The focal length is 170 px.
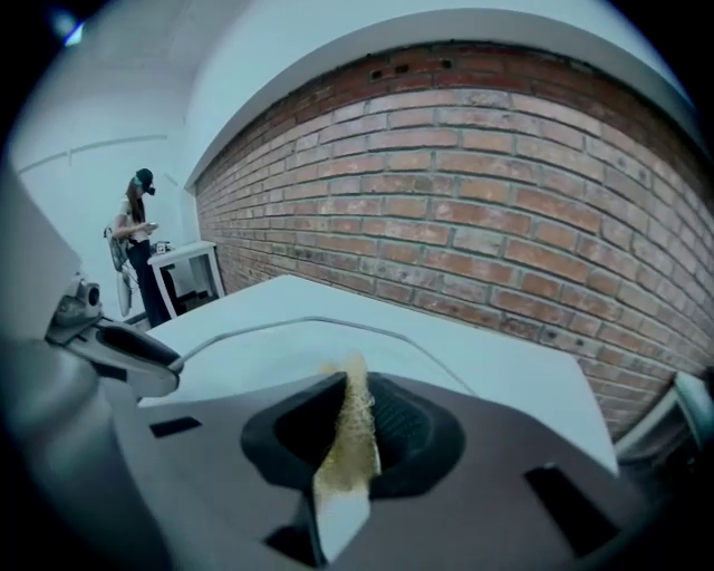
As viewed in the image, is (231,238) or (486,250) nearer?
(486,250)

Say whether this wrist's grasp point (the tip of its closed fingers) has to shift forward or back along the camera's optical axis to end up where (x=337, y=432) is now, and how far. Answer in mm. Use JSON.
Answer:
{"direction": "back", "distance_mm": 20}

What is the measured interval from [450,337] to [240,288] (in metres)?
1.365

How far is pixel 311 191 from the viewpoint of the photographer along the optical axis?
515 millimetres

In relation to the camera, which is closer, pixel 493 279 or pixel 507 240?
pixel 507 240

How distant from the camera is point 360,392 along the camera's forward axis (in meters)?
0.103

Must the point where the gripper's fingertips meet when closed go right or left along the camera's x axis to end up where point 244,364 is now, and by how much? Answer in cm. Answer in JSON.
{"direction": "left", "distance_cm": 15.8}

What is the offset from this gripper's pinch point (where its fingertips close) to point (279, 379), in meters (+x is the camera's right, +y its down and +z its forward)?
(-0.096, 0.065, 0.085)

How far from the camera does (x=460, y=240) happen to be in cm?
34.7

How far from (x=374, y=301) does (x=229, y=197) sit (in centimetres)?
116.3

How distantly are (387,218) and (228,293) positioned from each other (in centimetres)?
164.6

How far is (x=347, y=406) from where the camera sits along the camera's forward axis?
9.7cm

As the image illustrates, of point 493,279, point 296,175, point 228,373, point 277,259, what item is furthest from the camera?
point 277,259

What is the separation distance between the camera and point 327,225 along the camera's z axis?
0.529 meters

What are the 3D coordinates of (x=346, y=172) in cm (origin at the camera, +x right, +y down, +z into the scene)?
(-3.5, -33.9, 43.2)

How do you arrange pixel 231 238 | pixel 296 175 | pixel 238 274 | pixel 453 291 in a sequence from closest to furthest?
pixel 453 291, pixel 296 175, pixel 231 238, pixel 238 274

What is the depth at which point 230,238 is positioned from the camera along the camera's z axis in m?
0.979

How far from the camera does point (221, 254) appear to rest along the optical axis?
1.179 meters

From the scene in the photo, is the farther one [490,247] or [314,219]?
[314,219]

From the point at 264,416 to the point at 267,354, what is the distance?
21.0 cm

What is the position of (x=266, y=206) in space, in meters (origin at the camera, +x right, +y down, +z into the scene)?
(-0.423, -0.374, 0.669)

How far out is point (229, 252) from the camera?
3.478 ft

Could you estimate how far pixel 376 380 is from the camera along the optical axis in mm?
97

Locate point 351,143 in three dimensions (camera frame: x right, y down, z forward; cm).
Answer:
(-1.9, -41.4, 39.1)

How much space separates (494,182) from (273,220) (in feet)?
2.553

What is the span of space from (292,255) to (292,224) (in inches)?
5.09

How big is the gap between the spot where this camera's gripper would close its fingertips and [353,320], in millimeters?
213
